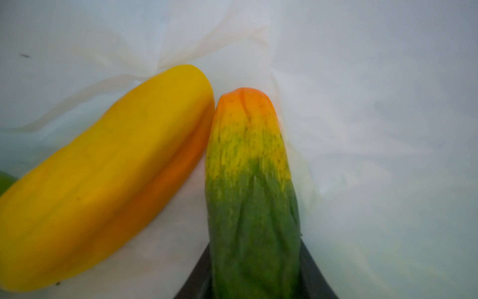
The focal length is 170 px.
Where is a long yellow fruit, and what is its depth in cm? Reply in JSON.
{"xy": [80, 204], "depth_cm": 6.3}
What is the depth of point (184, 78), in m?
0.094
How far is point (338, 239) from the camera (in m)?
0.102
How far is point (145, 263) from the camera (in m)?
0.095
